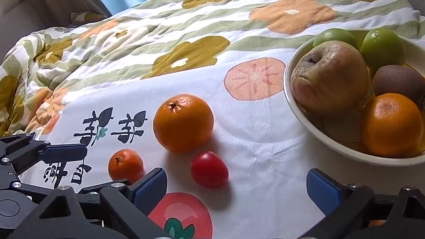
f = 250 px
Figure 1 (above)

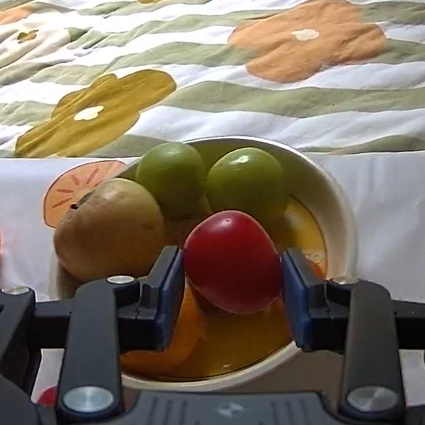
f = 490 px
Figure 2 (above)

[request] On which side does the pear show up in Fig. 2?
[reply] left
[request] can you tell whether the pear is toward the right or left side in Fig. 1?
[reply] right
